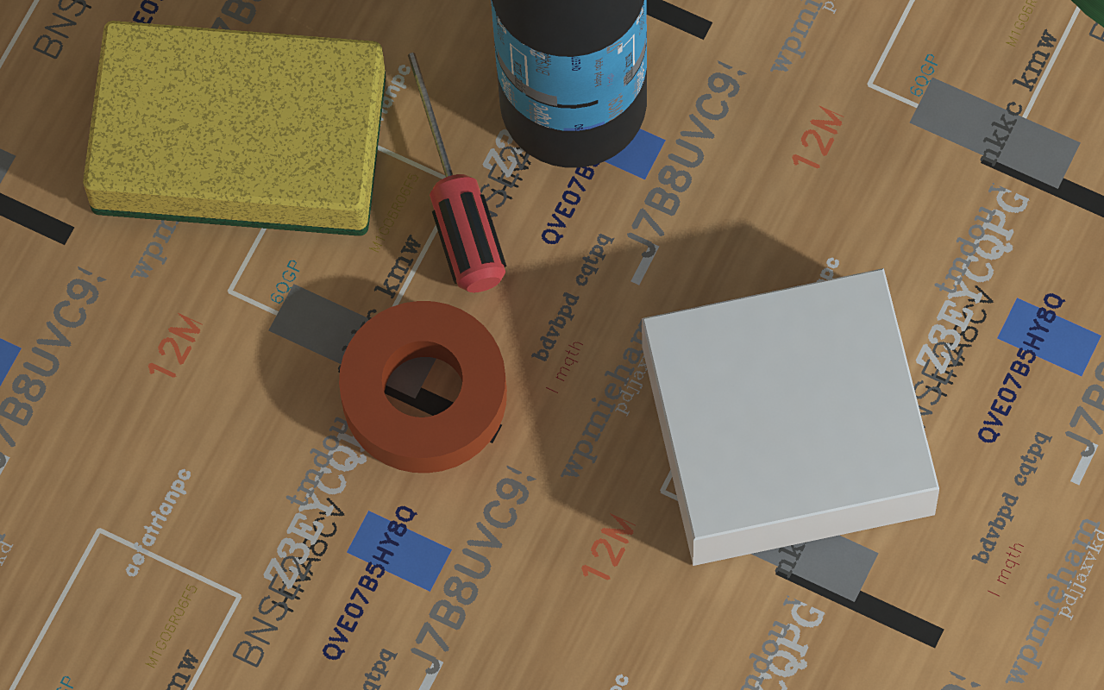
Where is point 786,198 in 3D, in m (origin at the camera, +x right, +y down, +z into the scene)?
(0.094, -0.059, 1.976)

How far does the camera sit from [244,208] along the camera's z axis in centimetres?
195.6

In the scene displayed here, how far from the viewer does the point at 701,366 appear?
191.6 cm

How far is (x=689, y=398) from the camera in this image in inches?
75.26

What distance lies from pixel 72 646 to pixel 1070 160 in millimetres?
445

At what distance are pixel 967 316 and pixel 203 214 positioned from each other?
1.013 ft

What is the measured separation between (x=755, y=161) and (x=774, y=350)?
10.0cm

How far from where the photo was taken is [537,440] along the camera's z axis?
76.54 inches

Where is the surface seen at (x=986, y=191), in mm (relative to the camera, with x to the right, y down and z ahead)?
(175, -62, 1975)

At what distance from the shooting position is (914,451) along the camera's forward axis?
190.2 cm

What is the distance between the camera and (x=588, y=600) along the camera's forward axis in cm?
192.1

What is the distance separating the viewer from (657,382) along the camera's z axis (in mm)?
1915

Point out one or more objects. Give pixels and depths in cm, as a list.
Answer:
- screwdriver (462,216): 195.4 cm

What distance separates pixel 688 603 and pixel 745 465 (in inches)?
2.42

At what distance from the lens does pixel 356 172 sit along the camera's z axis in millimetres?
1951
